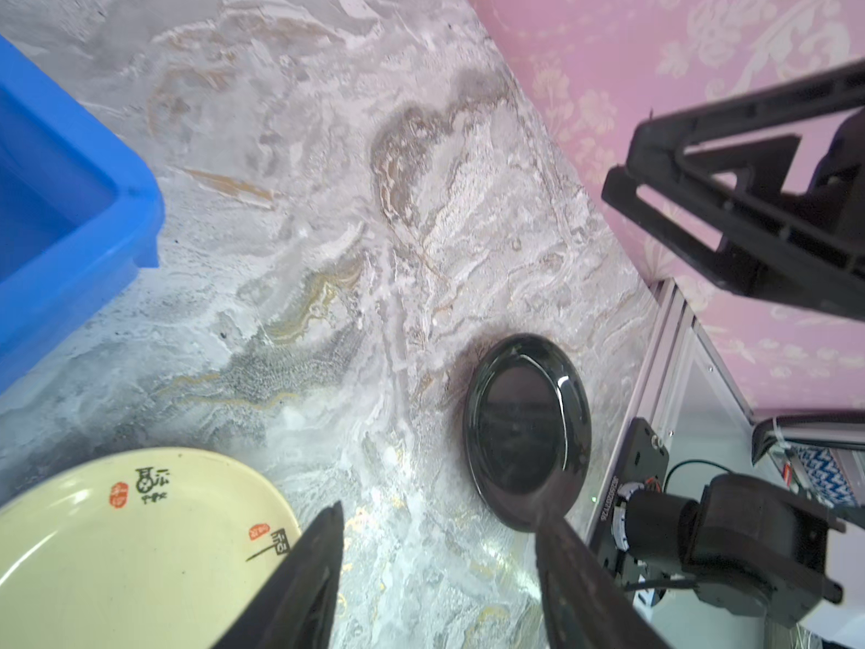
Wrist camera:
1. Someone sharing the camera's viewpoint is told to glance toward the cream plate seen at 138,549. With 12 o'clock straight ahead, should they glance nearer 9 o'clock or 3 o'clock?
9 o'clock
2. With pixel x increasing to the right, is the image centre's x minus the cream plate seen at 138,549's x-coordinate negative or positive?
positive
